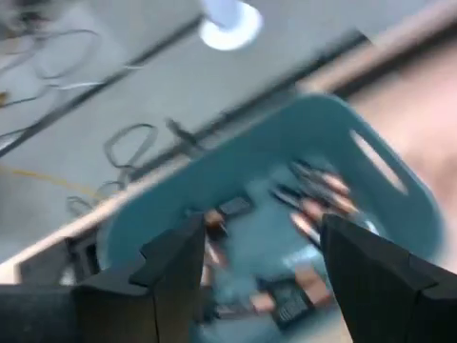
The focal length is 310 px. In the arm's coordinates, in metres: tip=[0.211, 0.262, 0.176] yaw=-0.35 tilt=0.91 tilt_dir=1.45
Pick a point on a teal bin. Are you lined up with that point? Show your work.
Teal bin: pixel (307, 132)
Where the gripper would land if lowered straight down: (307, 293)
Gap right in the image ≈ 0.017 m
Gap up in the image ≈ 0.116 m
Image right, in the arm's axes = (cos(yaw), sin(yaw)) = (cos(-0.35), sin(-0.35)) = (0.939, -0.343)
Image up, in the arm's axes = (-sin(yaw), cos(yaw)) = (0.343, 0.939)
Move = gap right × image right + gap up × image up = 0.017 × (0.939, -0.343) + 0.116 × (0.343, 0.939) = (0.056, 0.103) m
Goal = tip + move = (0.211, 0.262) + (0.056, 0.103) = (0.267, 0.365) m
Distance to move = √(0.056² + 0.103²) = 0.117 m
Lined up (within 0.02 m)? 0.117 ≥ 0.02, so no
